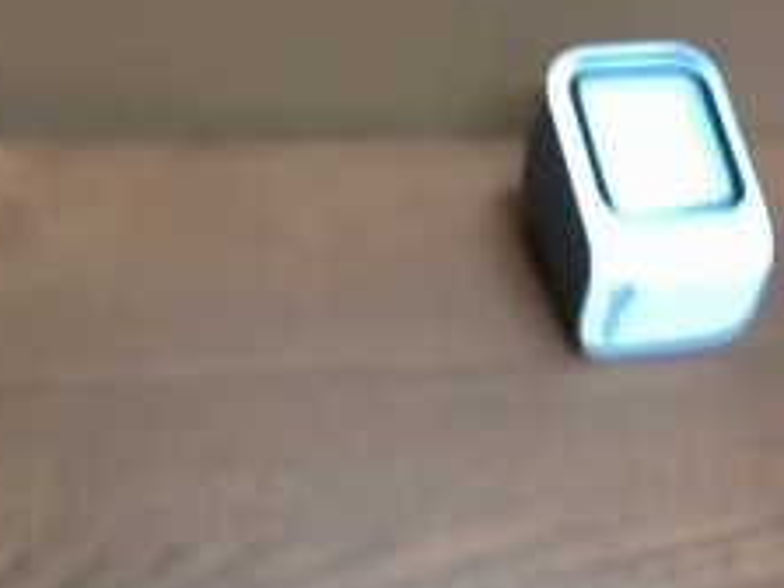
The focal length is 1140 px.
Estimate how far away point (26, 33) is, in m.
0.568
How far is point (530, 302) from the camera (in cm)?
55.5
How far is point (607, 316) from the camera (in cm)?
51.4
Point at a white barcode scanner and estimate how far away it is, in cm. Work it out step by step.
Position in the image: (645, 208)
Edge pixels: (589, 47), (690, 349)
Size in pixels = sqrt((690 - 589)**2 + (349 - 47)**2) = 318 px
Real size ~ 14.9 cm
Depth = focal length * real size / size in pixels = 1140 * 14.9 / 318 = 53.4 cm
